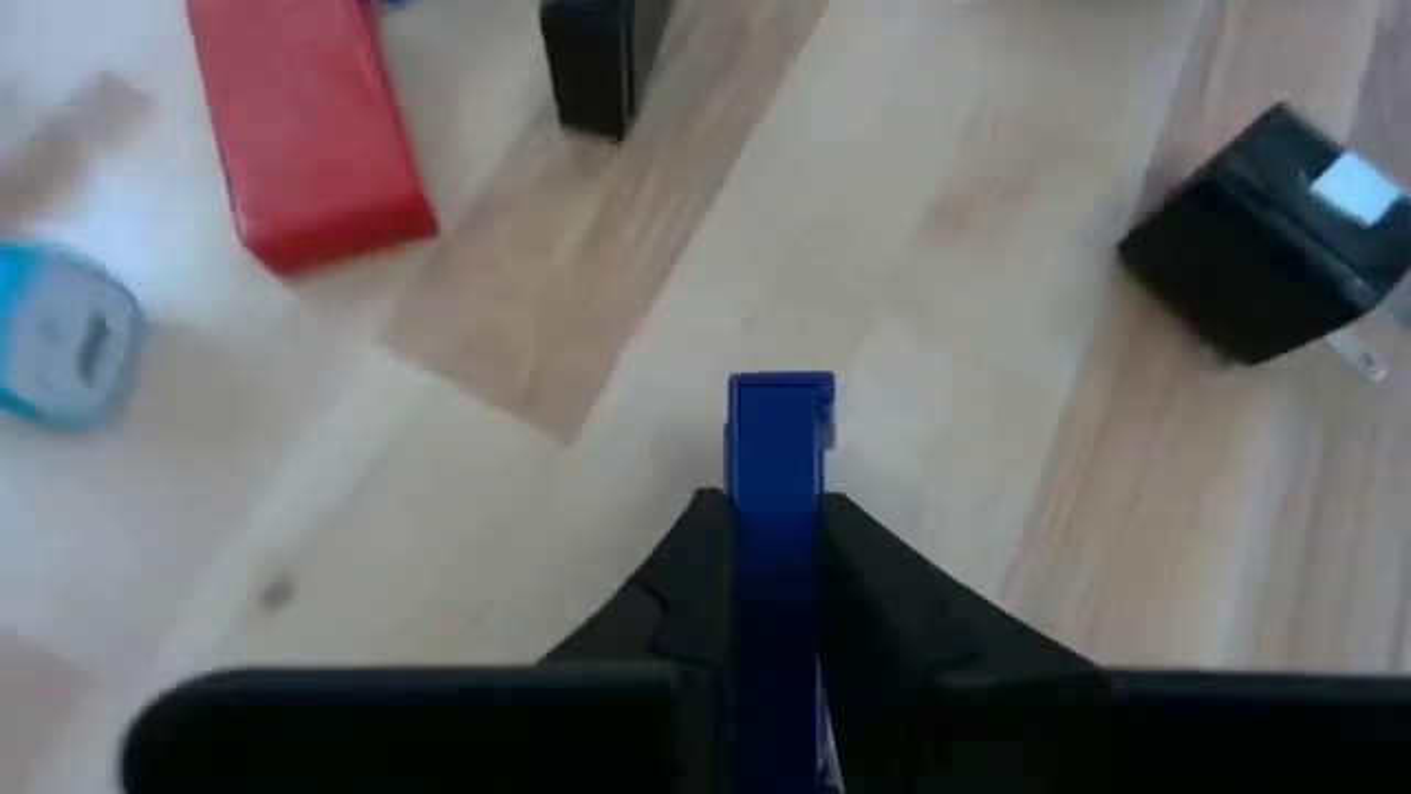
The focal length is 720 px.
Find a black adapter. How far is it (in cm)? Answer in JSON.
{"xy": [1266, 221], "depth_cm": 13.2}
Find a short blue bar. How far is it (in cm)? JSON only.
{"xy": [777, 477], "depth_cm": 10.4}
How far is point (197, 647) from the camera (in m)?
0.126
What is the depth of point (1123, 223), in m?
0.166
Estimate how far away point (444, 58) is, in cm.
16.7
